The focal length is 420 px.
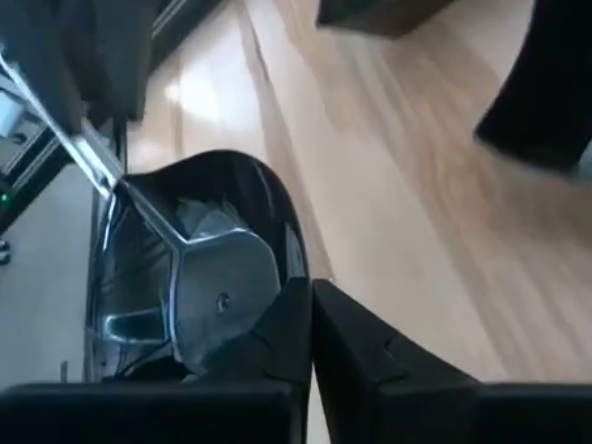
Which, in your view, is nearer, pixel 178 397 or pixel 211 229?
pixel 178 397

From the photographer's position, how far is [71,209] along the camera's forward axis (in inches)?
88.88

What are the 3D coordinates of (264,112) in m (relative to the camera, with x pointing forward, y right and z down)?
(0.243, -0.018, -0.063)

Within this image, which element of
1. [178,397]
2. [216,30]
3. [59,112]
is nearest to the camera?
[178,397]

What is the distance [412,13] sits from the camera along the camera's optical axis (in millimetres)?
188

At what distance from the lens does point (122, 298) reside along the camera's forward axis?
0.433 feet

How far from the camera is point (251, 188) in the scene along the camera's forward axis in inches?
5.17

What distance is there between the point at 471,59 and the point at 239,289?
125mm

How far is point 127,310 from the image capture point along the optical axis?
0.13 m

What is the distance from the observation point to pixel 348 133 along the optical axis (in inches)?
7.73

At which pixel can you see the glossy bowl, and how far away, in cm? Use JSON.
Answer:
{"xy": [194, 281], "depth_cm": 12.8}

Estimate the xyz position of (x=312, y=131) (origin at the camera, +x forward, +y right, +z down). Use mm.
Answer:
(212, 8, -45)

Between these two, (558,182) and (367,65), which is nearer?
(558,182)

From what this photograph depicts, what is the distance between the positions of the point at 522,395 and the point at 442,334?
4.43 inches

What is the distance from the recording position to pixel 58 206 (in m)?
2.37

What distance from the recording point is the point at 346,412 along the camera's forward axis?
0.241 ft

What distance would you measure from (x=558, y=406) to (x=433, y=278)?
0.12m

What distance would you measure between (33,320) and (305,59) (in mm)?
2334
